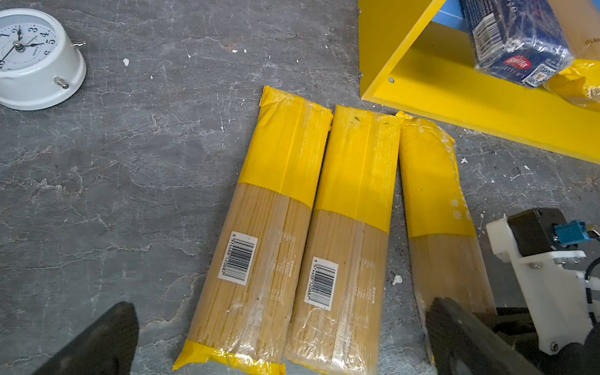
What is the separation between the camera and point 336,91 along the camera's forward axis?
40.7cm

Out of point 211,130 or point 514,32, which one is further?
point 211,130

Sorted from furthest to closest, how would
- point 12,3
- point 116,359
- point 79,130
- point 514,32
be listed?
point 12,3
point 79,130
point 514,32
point 116,359

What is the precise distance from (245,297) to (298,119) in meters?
0.176

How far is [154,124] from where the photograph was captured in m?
0.314

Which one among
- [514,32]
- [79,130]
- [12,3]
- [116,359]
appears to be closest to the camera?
[116,359]

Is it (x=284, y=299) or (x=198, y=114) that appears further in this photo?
(x=198, y=114)

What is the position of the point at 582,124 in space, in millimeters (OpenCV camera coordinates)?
(473, -101, 525)

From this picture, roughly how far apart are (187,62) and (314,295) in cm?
28.6

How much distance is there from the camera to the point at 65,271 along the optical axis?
252 mm

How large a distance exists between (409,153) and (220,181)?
0.746 ft

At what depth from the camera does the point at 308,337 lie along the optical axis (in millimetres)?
272

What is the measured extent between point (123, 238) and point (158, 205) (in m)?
0.039

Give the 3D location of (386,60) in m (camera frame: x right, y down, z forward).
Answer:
(0.104, -0.145, 0.357)

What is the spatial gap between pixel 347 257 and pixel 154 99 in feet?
0.854

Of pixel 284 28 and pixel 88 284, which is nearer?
pixel 88 284

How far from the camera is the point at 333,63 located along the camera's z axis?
42.3 cm

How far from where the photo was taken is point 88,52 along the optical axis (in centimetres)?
31.7

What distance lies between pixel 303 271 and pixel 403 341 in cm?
12.1

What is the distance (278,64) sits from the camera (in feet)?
1.285

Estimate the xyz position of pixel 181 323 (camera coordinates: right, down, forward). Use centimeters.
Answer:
(-10.2, 10.6, 26.7)

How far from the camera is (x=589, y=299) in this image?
0.733ft

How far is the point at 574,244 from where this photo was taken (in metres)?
0.252
